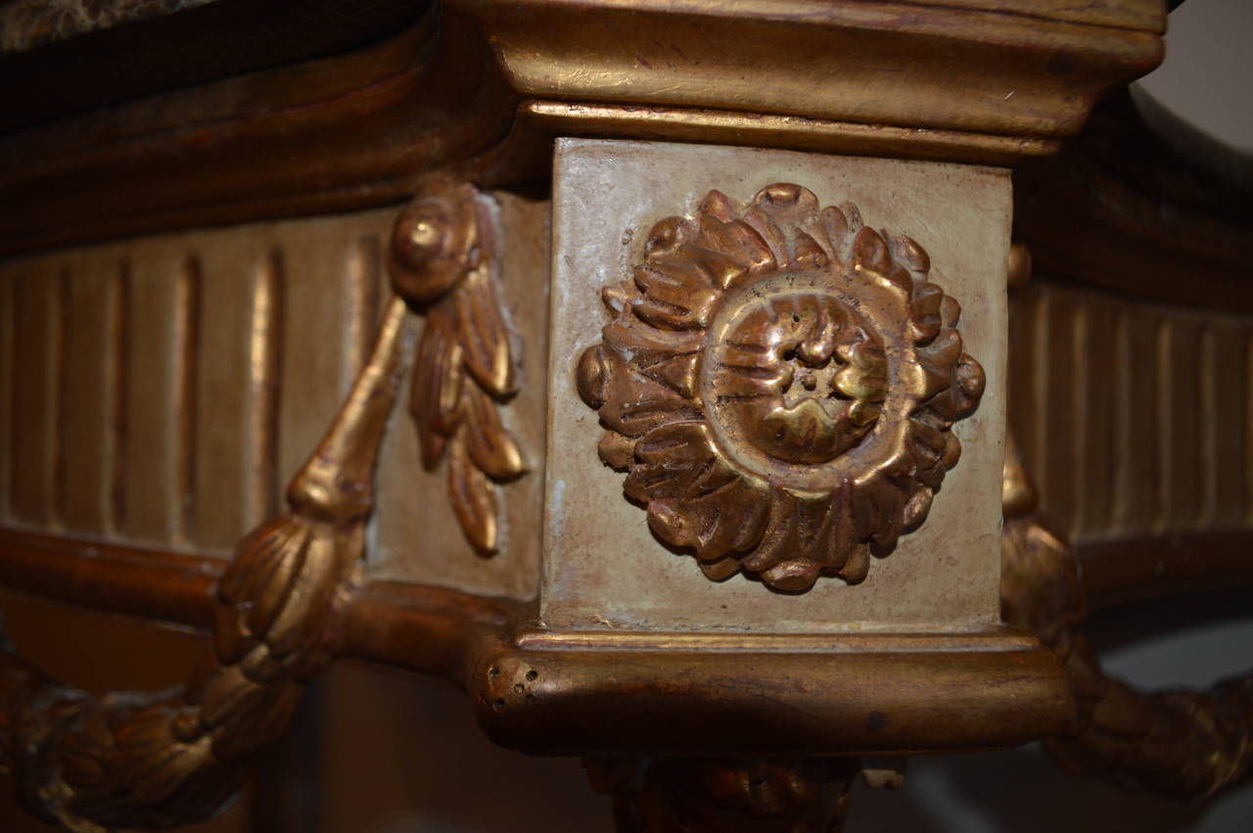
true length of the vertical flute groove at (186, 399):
0.054 m
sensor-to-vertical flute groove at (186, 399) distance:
0.319 m
